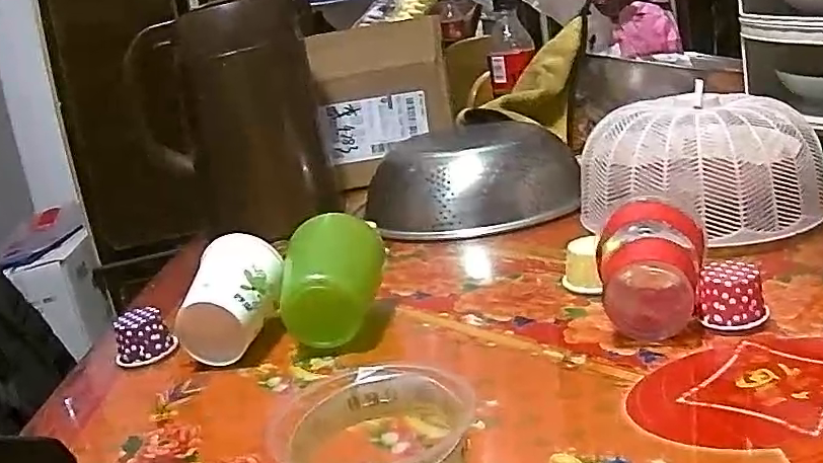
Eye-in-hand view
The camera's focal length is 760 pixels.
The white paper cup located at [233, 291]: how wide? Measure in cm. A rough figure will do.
roughly 6 centimeters
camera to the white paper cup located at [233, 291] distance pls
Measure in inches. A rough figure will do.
roughly 19 inches
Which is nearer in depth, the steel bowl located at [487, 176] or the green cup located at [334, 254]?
the green cup
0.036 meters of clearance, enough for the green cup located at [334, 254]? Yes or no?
no
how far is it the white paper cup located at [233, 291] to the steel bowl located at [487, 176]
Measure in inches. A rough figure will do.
roughly 11 inches
